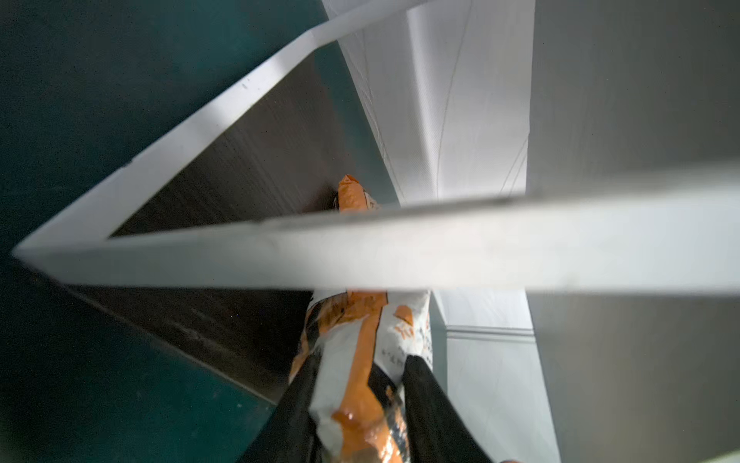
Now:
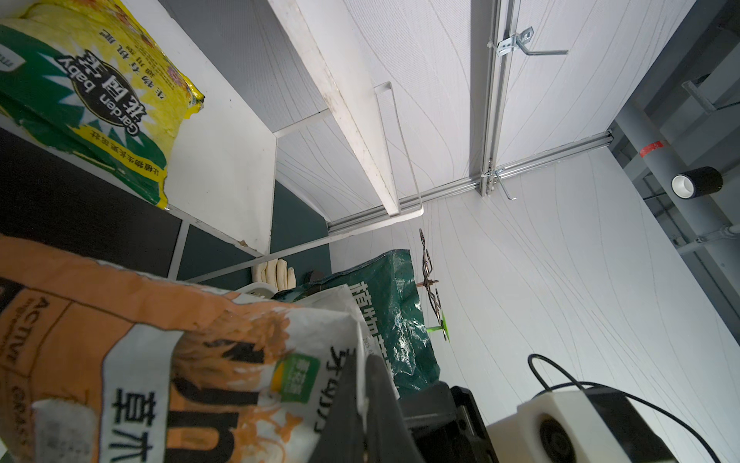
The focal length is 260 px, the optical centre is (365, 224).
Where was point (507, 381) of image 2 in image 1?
out of view
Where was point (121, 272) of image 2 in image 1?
moved
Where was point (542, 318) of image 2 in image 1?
out of view
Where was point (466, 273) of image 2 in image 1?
out of view
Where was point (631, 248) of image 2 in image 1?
out of view
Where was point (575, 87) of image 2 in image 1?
out of view
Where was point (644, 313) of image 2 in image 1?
out of view
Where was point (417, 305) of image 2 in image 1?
out of view
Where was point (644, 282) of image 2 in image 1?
out of view
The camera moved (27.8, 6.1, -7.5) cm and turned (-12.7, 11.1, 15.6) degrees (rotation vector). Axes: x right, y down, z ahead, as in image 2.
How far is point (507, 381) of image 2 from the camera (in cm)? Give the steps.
Match in image 1: out of view, so can't triangulate
Depth ≈ 69.0 cm
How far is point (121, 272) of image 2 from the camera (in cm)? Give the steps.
Match in image 1: it moved, so can't triangulate
Depth ≈ 11.7 cm
